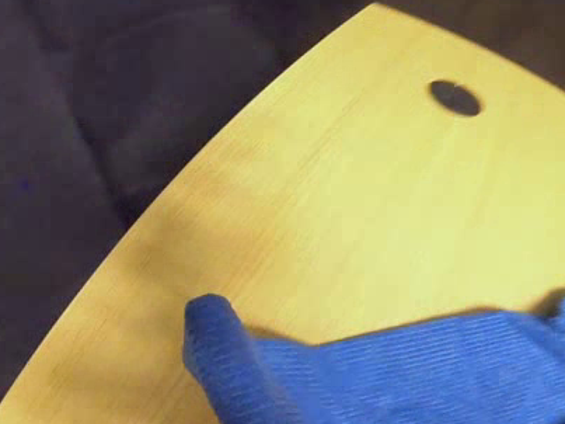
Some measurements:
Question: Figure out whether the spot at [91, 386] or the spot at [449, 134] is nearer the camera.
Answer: the spot at [91, 386]

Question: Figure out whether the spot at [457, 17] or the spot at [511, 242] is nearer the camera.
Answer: the spot at [511, 242]

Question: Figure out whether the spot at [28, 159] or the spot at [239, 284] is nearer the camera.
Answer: the spot at [239, 284]

